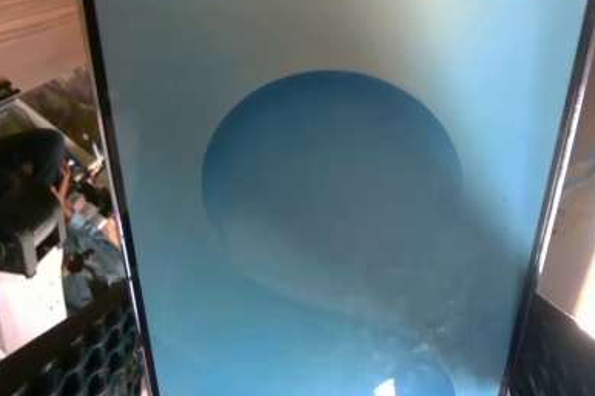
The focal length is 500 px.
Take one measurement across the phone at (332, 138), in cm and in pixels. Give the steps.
Physical size ≈ 7.0 cm
Opposite edges: (105, 138), (569, 138)
Size in the image = 569 - 105 = 464 px
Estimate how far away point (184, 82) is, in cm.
7.2
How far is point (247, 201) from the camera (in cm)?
7.9
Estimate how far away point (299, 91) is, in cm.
7.2
